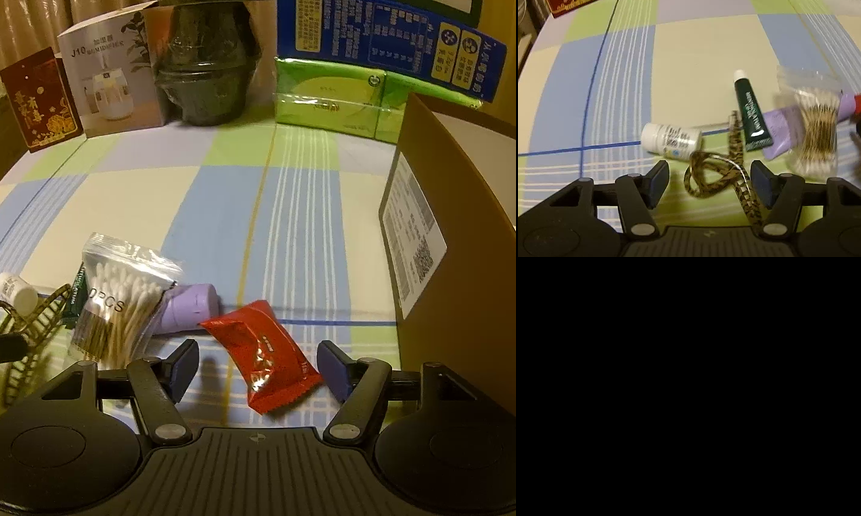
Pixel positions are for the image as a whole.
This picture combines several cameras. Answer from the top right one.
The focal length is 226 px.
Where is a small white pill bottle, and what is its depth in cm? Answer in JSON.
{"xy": [670, 137], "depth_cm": 16.9}
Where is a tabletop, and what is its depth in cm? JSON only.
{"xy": [708, 45], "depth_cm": 25.4}
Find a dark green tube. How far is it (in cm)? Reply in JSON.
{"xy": [752, 115], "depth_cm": 19.1}
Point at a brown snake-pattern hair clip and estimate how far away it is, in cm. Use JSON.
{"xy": [714, 175], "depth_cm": 17.5}
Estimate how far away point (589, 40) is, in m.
0.26
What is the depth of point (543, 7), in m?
0.96
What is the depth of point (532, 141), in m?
0.18
